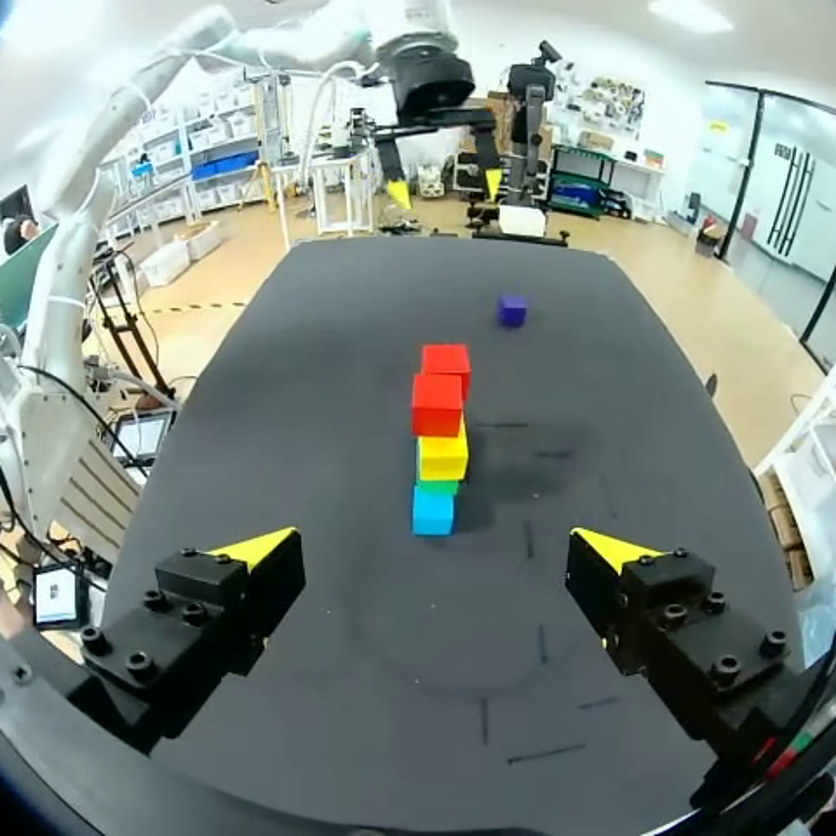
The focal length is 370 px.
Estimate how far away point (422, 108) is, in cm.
28.6
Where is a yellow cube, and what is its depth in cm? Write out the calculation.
Pixel: (443, 457)
Edges: (418, 447), (467, 447)
Size in the image = 467 - 418 = 49 px
True size: about 3.1 cm
Distance = focal length * true size / size in the image = 370 * 3.1 / 49 = 23.4 cm
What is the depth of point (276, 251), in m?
2.44
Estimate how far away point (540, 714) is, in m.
0.18
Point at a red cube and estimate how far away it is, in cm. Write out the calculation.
Pixel: (434, 401)
Edges: (437, 375), (437, 436)
Size in the image = 436 - 375 = 61 px
True size: about 3.9 cm
Distance = focal length * true size / size in the image = 370 * 3.9 / 61 = 23.7 cm
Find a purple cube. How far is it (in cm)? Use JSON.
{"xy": [512, 305], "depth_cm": 47.6}
